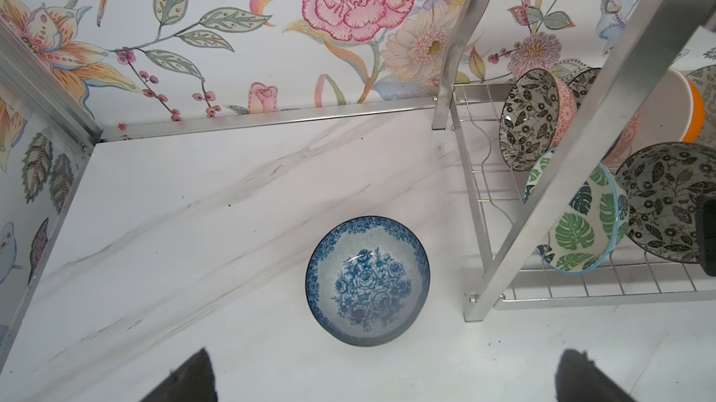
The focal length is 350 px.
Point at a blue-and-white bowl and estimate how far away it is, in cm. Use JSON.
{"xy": [367, 281], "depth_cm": 37.1}
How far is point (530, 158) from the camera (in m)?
0.45
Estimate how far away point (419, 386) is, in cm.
34.4
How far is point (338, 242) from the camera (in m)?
0.36
